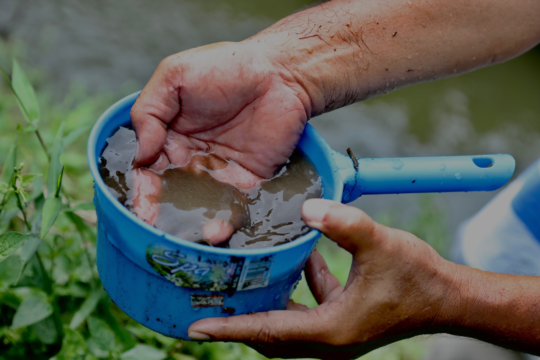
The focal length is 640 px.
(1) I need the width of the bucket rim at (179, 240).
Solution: 5.7 inches
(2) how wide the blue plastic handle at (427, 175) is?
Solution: 0.9 inches
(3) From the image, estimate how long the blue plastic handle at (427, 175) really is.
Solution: 4.7 inches
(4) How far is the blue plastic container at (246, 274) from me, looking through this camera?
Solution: 15.0 inches
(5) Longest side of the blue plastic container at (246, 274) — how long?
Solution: 10.7 inches
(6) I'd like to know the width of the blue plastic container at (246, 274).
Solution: 6.3 inches
